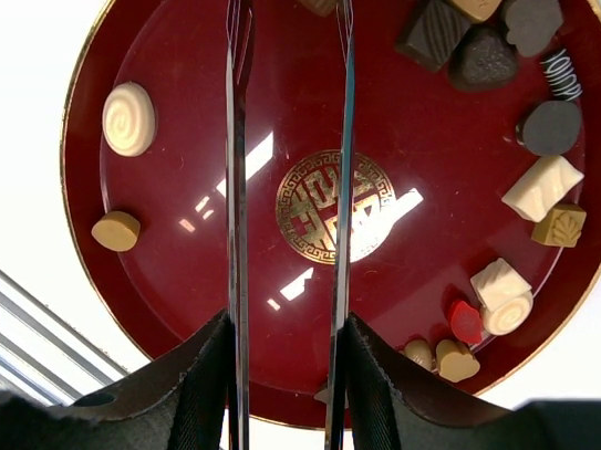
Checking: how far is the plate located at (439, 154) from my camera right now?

About 239 millimetres.

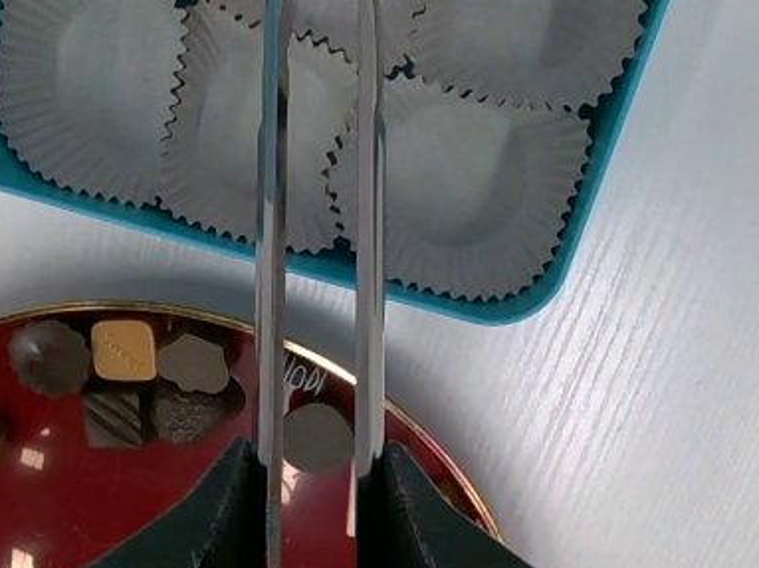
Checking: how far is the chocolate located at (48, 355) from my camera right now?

About 279 millimetres.

